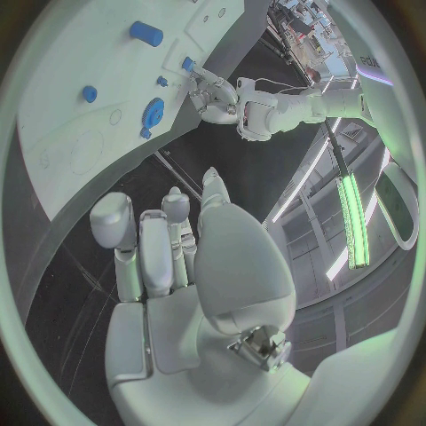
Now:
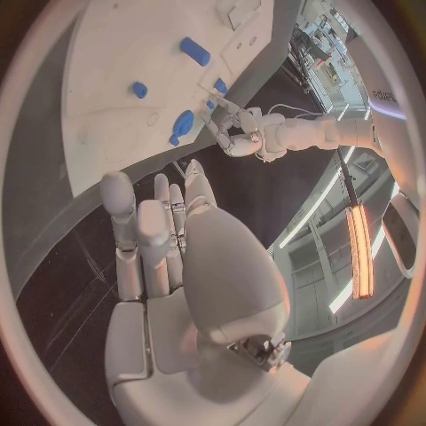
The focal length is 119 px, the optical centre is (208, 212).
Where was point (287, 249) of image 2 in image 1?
[280, 223]
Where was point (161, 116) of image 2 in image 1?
[125, 111]
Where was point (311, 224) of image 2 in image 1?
[302, 195]
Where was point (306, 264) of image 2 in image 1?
[300, 234]
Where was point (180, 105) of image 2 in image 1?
[145, 94]
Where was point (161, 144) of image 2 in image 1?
[132, 140]
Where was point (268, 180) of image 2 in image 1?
[255, 156]
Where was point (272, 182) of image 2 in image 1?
[260, 158]
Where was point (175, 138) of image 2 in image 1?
[146, 131]
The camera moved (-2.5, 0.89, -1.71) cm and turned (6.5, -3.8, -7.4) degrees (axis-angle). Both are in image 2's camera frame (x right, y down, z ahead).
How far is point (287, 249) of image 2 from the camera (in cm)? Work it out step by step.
Same point in image 1: (280, 223)
Lens distortion: too large to triangulate
Depth by eye ≈ 267.7 cm
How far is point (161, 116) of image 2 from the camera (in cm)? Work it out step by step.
Same point in image 1: (125, 111)
Lens distortion: too large to triangulate
Depth by eye ≈ 18.9 cm
